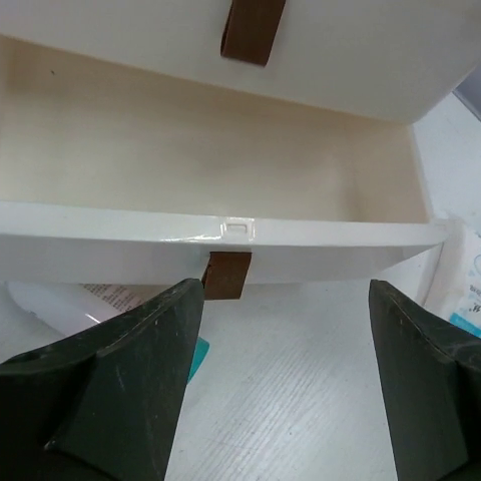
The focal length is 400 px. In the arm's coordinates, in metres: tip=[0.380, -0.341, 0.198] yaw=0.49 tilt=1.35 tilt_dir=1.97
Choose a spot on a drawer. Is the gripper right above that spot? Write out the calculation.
Drawer: pixel (128, 172)
Going straight down, the gripper lands at: (199, 358)
Gap right in the image ~ -0.069 m
Gap up in the image ~ 0.090 m
Image right, in the arm's axes = (cos(yaw), sin(yaw)) = (cos(0.49), sin(0.49)) = (0.882, 0.471)
Image up, in the arm's axes = (-sin(yaw), cos(yaw)) = (-0.471, 0.882)
Move = gap right * image right + gap up * image up = -0.069 * (0.882, 0.471) + 0.090 * (-0.471, 0.882) = (-0.103, 0.047) m
New position = tip + move = (0.380, -0.341) + (-0.103, 0.047) = (0.277, -0.294) m
Length of the move = sqrt((-0.103)**2 + 0.047**2) = 0.113 m
Lined up (within 0.02 m)? 0.113 >= 0.02, so no
